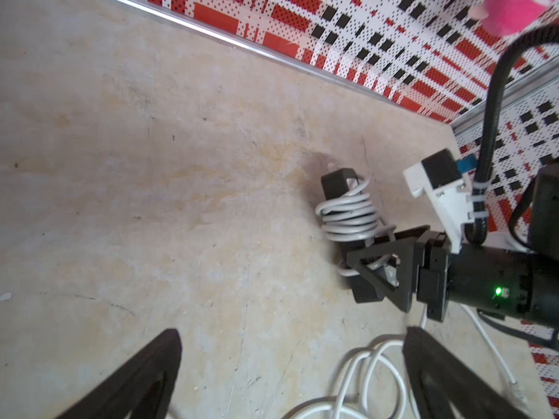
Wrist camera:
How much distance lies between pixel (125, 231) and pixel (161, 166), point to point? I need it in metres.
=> 0.074 metres.
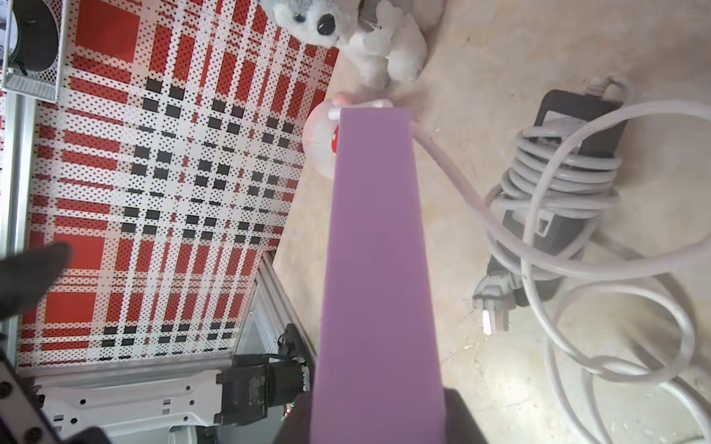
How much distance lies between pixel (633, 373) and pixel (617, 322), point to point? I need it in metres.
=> 0.034 metres.
